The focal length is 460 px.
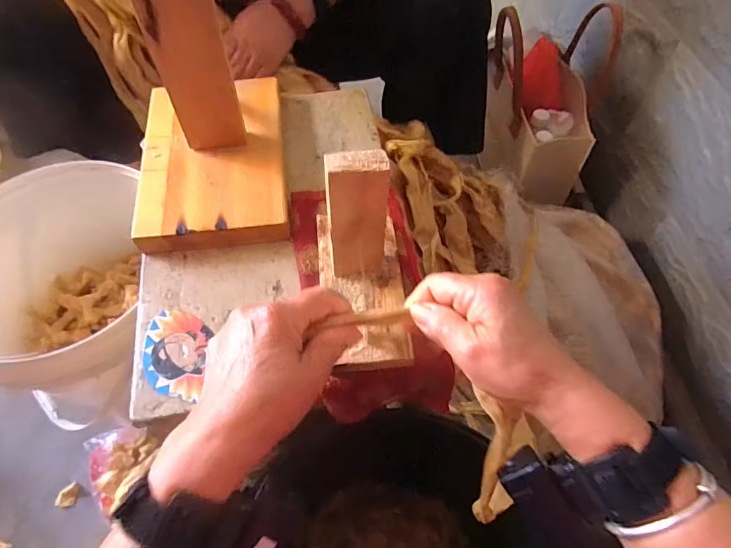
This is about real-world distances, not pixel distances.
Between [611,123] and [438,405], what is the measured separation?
30.10 inches

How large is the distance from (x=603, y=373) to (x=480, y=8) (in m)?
0.561

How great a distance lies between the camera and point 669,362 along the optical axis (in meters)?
0.835

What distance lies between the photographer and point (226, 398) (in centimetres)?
25.9

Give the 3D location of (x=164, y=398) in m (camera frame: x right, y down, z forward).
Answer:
(-0.158, 0.098, 0.363)

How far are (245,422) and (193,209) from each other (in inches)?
9.64

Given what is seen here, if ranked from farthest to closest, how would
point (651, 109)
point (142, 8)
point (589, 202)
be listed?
point (589, 202), point (651, 109), point (142, 8)

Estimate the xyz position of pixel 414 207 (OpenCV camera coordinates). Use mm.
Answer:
(72, -98, 681)

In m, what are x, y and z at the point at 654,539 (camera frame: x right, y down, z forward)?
(0.154, 0.142, 0.246)

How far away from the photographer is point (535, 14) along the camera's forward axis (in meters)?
1.199

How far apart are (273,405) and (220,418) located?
0.095 feet

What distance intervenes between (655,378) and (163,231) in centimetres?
71.5

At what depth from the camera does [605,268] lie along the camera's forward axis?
0.764 meters

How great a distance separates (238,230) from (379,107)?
50.8 cm

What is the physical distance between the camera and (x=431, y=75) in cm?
77.9

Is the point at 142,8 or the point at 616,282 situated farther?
the point at 616,282

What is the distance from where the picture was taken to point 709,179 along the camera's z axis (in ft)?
2.304

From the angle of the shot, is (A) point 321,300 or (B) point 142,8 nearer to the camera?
(A) point 321,300

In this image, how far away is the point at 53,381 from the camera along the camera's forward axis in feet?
1.729

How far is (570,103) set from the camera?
87.3 cm

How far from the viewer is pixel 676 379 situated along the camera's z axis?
2.707 feet

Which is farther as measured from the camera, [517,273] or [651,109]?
[651,109]

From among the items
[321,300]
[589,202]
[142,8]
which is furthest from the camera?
[589,202]
